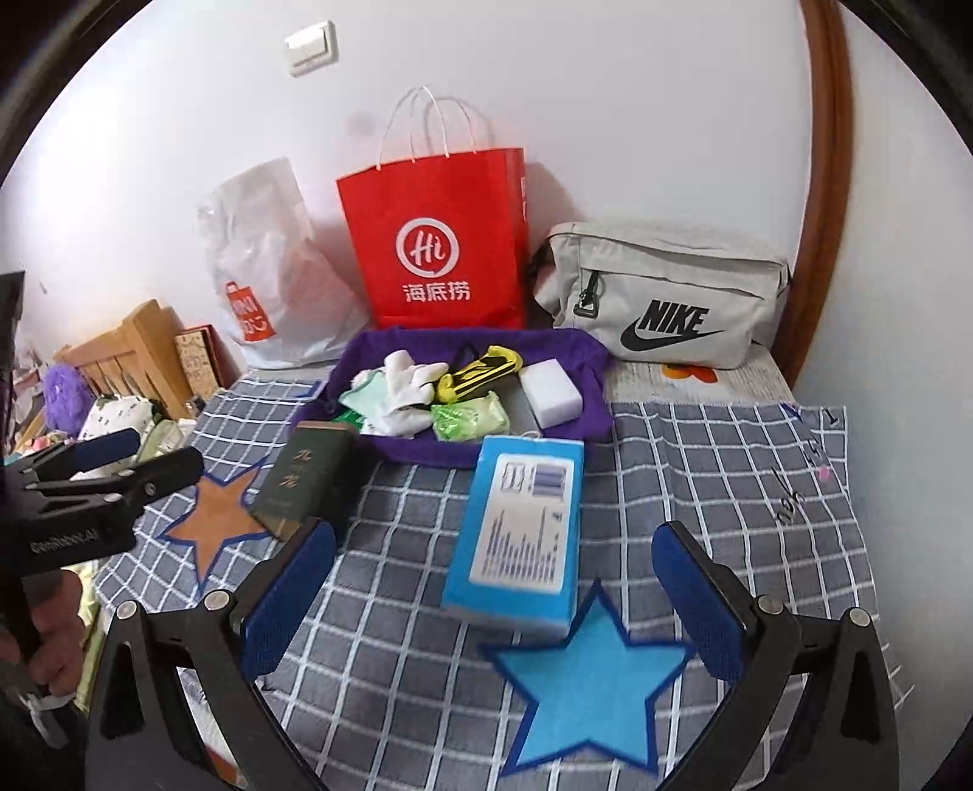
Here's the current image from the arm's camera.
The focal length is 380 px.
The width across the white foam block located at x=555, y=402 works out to 54 millimeters.
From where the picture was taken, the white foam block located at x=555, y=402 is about 393 millimeters away.
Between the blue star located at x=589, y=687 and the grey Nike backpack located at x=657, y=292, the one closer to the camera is the blue star.
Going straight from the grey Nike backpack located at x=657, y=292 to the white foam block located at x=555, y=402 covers 197 millimeters.
